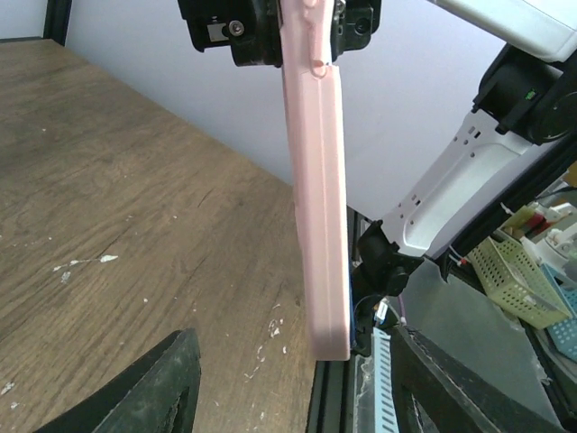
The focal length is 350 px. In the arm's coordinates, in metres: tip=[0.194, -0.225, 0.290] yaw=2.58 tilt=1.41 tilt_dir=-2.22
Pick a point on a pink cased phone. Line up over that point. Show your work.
Pink cased phone: at (313, 101)
Spot straight below the gripper: (294, 348)
Gap right in the picture ~ -0.023 m (measured parallel to the ground, though from here the point appears right of the landing spot)
Gap up in the picture ~ 0.031 m
Picture right, in the arm's axes = (cos(yaw), sin(yaw)) = (cos(2.58), sin(2.58)) = (-0.846, 0.533)
Picture up, in the arm's axes = (-sin(yaw), cos(yaw)) = (-0.533, -0.846)
Move = gap right * picture right + gap up * picture up = -0.023 * (-0.846, 0.533) + 0.031 * (-0.533, -0.846) = (0.003, -0.038) m
New position = tip + move = (0.194, -0.225) + (0.003, -0.038) = (0.197, -0.263) m
Distance to move = sqrt(0.003**2 + (-0.038)**2) = 0.038 m
Already lined up (within 0.02 m)? 0.038 >= 0.02, so no
